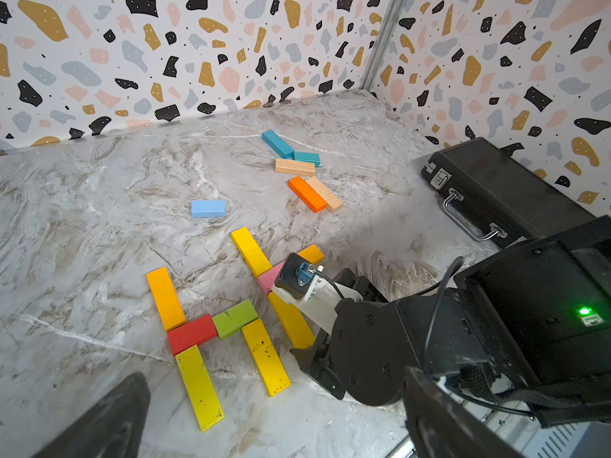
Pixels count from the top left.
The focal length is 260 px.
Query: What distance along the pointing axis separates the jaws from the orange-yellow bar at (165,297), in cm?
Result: 23.0 cm
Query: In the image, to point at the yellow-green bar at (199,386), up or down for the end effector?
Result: down
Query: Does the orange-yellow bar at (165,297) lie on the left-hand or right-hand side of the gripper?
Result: left
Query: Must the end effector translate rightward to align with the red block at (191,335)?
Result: no
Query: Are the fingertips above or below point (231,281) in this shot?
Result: below
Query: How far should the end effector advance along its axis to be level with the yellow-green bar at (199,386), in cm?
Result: 14.1 cm
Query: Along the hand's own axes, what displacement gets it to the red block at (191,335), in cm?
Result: left 11.0 cm; down 17.5 cm; forward 19.0 cm
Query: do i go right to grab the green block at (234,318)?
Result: no
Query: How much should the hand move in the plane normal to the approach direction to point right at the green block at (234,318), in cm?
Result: left 5.6 cm; down 17.0 cm
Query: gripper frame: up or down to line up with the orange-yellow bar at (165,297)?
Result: down
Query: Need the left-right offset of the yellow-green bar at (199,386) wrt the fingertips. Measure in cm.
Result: left 9.0 cm
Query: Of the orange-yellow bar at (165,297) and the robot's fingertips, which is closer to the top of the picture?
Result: the orange-yellow bar at (165,297)
